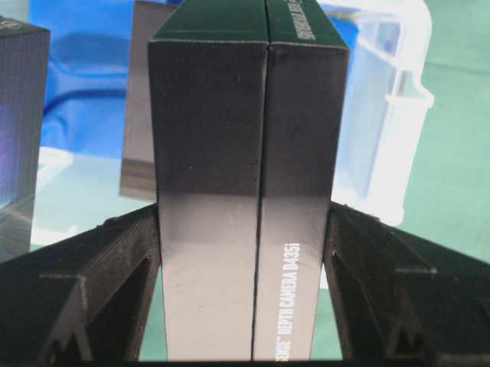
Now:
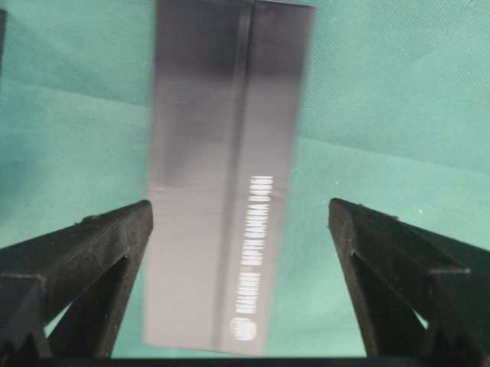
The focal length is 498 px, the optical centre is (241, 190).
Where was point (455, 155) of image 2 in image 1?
hidden
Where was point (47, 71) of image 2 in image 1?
hidden
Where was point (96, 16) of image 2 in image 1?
hidden
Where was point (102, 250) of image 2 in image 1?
on the gripper
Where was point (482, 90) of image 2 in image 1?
hidden
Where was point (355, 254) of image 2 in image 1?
on the gripper
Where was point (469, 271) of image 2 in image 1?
on the gripper
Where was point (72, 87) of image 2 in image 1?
hidden
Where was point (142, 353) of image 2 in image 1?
out of view
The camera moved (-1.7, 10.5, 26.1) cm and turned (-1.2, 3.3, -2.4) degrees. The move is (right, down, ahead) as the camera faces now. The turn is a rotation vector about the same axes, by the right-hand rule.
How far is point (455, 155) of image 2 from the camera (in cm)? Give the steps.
Same point in image 1: hidden, so can't triangulate
Estimated depth ~ 26.6 cm
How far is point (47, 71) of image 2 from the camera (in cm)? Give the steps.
Same point in image 1: hidden, so can't triangulate
Estimated depth ~ 26.0 cm
